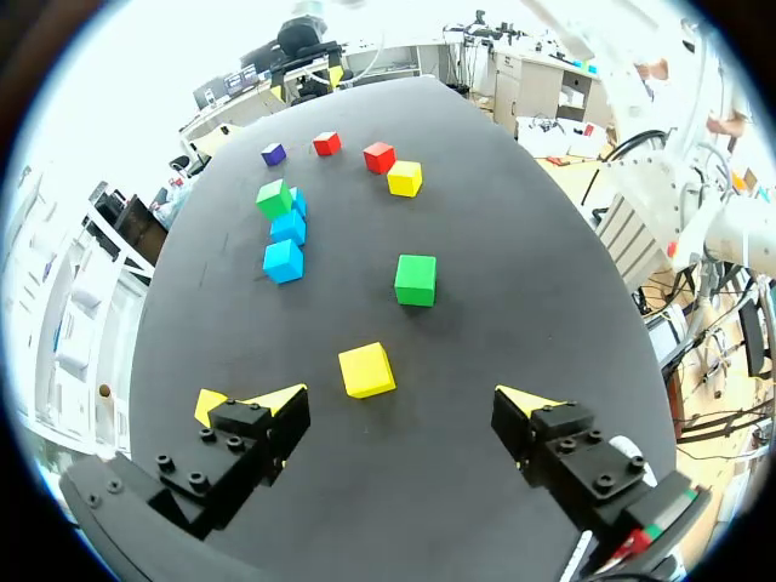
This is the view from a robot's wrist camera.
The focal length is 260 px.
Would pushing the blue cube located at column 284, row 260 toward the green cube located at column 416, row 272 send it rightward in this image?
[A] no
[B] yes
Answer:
B
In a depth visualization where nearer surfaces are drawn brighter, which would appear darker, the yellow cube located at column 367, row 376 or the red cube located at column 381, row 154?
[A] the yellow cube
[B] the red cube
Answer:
B
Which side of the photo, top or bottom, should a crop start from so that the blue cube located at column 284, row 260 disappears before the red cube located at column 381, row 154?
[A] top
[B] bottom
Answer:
B
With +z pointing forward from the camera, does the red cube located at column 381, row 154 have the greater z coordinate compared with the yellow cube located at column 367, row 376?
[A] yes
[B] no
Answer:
A
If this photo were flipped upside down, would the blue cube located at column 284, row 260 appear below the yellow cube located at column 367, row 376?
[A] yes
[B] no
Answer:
A
